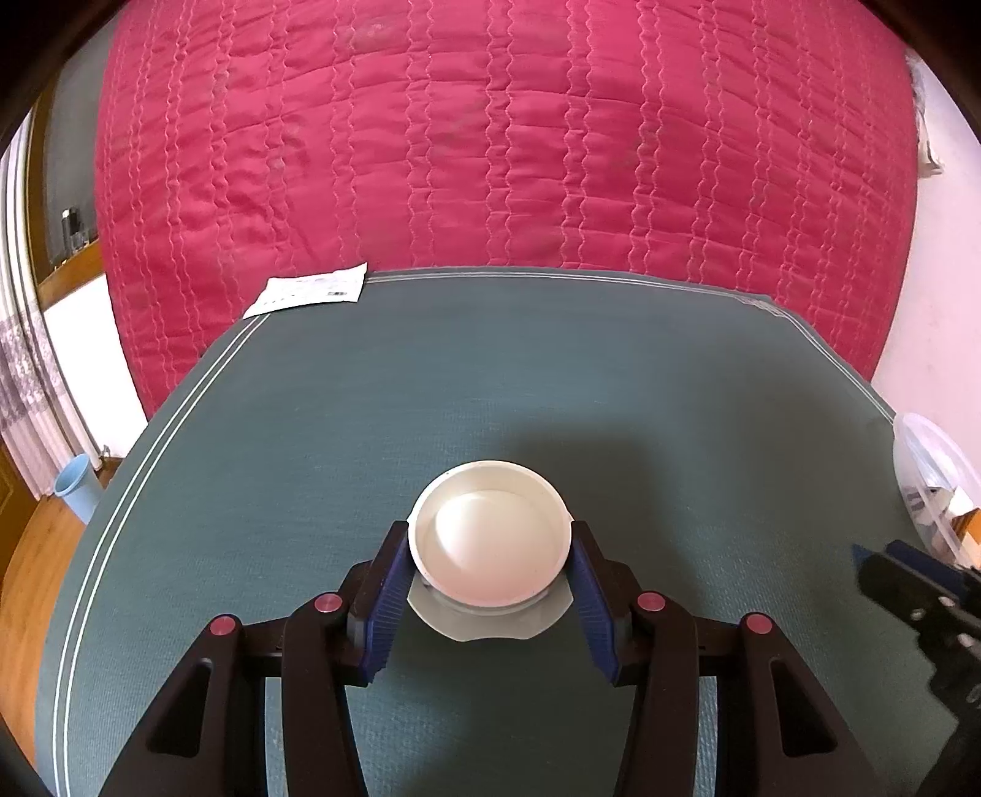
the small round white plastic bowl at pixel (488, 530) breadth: 49 millimeters
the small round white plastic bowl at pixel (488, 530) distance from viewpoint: 113 millimeters
